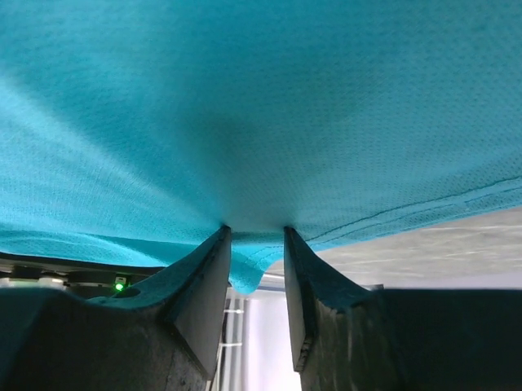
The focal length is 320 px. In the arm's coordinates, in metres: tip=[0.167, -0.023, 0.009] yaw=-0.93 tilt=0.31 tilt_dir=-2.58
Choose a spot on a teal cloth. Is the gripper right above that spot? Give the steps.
Teal cloth: pixel (348, 121)
Going straight down, the gripper lands at: (255, 232)
Offset right in the picture ≈ 0.026 m
Offset up in the picture ≈ 0.079 m
Picture right, in the arm's axes = (cos(yaw), sin(yaw)) = (cos(-0.93), sin(-0.93)) = (0.598, -0.802)
Picture up, in the arm's axes = (-sin(yaw), cos(yaw)) = (0.802, 0.598)
Move = offset right * picture right + offset up * picture up = 0.026 * (0.598, -0.802) + 0.079 * (0.802, 0.598) = (0.079, 0.026) m
Goal = tip + move = (0.167, -0.023) + (0.079, 0.026) = (0.246, 0.003) m
Distance to move = sqrt(0.079^2 + 0.026^2) = 0.083 m
Lined up (within 0.02 m)? 0.083 >= 0.02, so no
